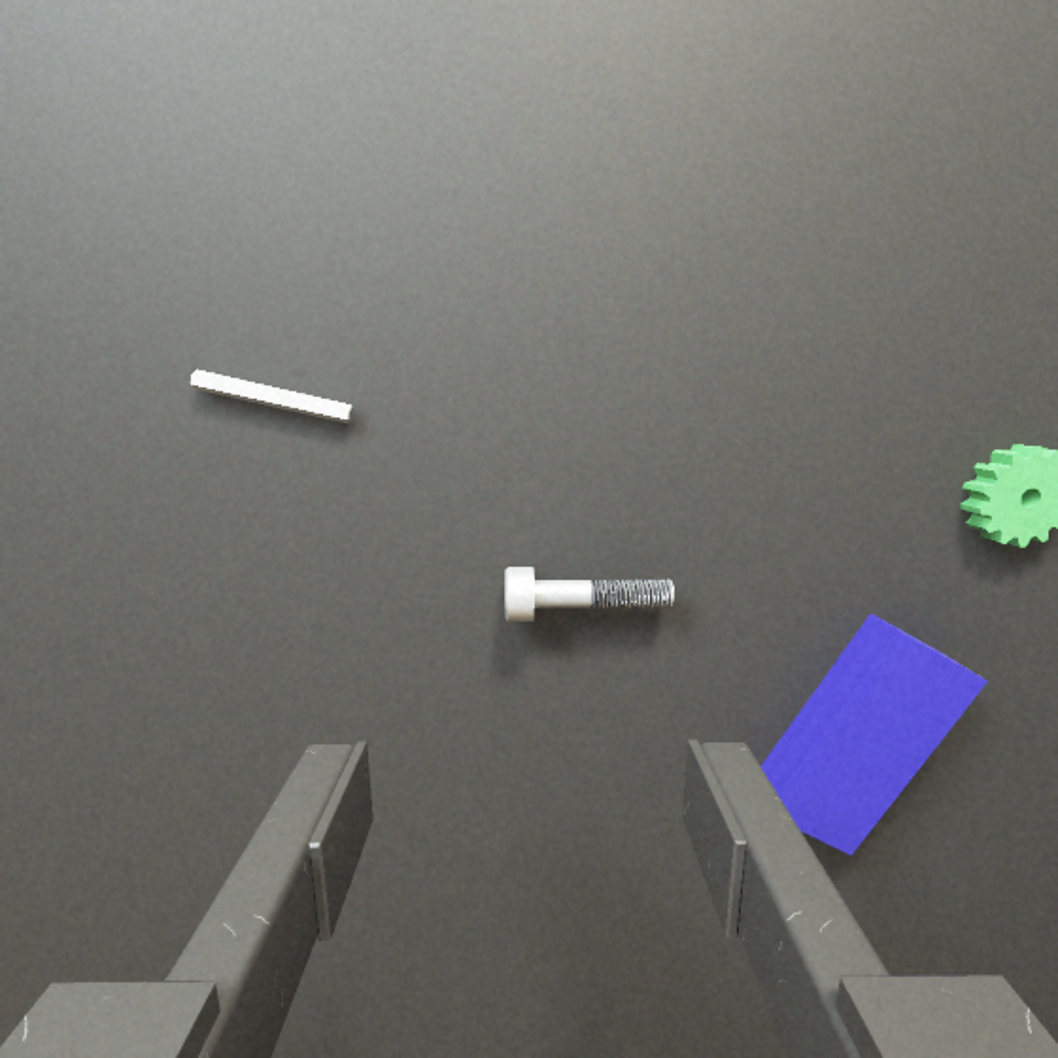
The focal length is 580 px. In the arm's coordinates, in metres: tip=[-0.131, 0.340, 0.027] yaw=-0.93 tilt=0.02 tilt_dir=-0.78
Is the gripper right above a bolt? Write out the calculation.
Bolt: pixel (577, 594)
Where the gripper would land: (522, 641)
Offset right in the image ≈ 0.019 m
Offset up in the image ≈ 0.023 m
Image right, in the arm's axes = (cos(yaw), sin(yaw)) = (cos(-0.93), sin(-0.93)) = (0.598, -0.802)
Image up, in the arm's axes = (-sin(yaw), cos(yaw)) = (0.802, 0.598)
Move = offset right * image right + offset up * image up = 0.019 * (0.598, -0.802) + 0.023 * (0.802, 0.598) = (0.030, -0.001) m
New position = tip + move = (-0.131, 0.340) + (0.030, -0.001) = (-0.101, 0.339) m
Length of the move = sqrt(0.030^2 + (-0.001)^2) = 0.030 m
Lined up (within 0.02 m)? 0.030 >= 0.02, so no
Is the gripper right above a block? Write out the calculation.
Block: pixel (868, 732)
Where the gripper would land: (522, 641)
Offset right in the image ≈ 0.122 m
Offset up in the image ≈ -0.026 m
Image right, in the arm's axes = (cos(yaw), sin(yaw)) = (cos(-0.93), sin(-0.93)) = (0.598, -0.802)
Image up, in the arm's axes = (-sin(yaw), cos(yaw)) = (0.802, 0.598)
Move = offset right * image right + offset up * image up = 0.122 * (0.598, -0.802) + (-0.026) * (0.802, 0.598) = (0.052, -0.113) m
New position = tip + move = (-0.131, 0.340) + (0.052, -0.113) = (-0.079, 0.227) m
Length of the move = sqrt(0.052^2 + (-0.113)^2) = 0.124 m
Lined up (within 0.02 m)? 0.124 >= 0.02, so no
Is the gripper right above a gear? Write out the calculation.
Gear: pixel (1015, 495)
Where the gripper would land: (522, 641)
Offset right in the image ≈ 0.170 m
Offset up in the image ≈ 0.056 m
Image right, in the arm's axes = (cos(yaw), sin(yaw)) = (cos(-0.93), sin(-0.93)) = (0.598, -0.802)
Image up, in the arm's axes = (-sin(yaw), cos(yaw)) = (0.802, 0.598)
Move = offset right * image right + offset up * image up = 0.170 * (0.598, -0.802) + 0.056 * (0.802, 0.598) = (0.147, -0.103) m
New position = tip + move = (-0.131, 0.340) + (0.147, -0.103) = (0.016, 0.237) m
Length of the move = sqrt(0.147^2 + (-0.103)^2) = 0.179 m
Lined up (within 0.02 m)? 0.179 >= 0.02, so no
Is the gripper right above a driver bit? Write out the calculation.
Driver bit: pixel (271, 395)
Where the gripper would land: (522, 641)
Offset right in the image ≈ -0.082 m
Offset up in the image ≈ 0.090 m
Image right, in the arm's axes = (cos(yaw), sin(yaw)) = (cos(-0.93), sin(-0.93)) = (0.598, -0.802)
Image up, in the arm's axes = (-sin(yaw), cos(yaw)) = (0.802, 0.598)
Move = offset right * image right + offset up * image up = -0.082 * (0.598, -0.802) + 0.090 * (0.802, 0.598) = (0.023, 0.120) m
New position = tip + move = (-0.131, 0.340) + (0.023, 0.120) = (-0.108, 0.460) m
Length of the move = sqrt(0.023^2 + 0.120^2) = 0.122 m
Lined up (within 0.02 m)? 0.122 >= 0.02, so no
